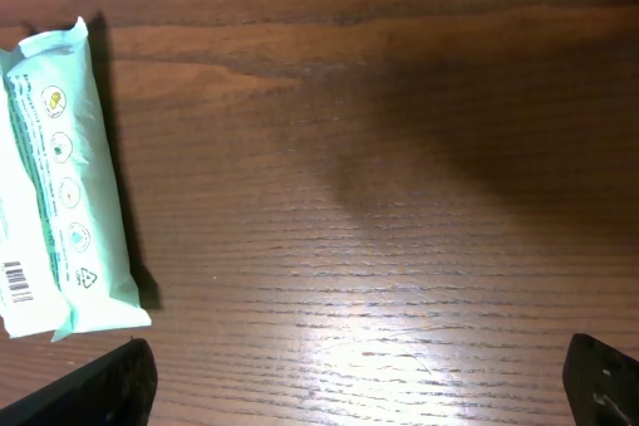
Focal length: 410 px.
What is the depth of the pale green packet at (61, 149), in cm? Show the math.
Physical size ≈ 13.2 cm
Edge pixels: (34, 36), (104, 328)
Size in the image = √((104 − 34)² + (328 − 36)²) = 300 px
Depth = focal length × physical size ÷ size in the image = 410 × 13.2 ÷ 300 = 18.0 cm
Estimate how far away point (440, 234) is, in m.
0.153
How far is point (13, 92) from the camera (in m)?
0.168
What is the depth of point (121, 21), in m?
0.176
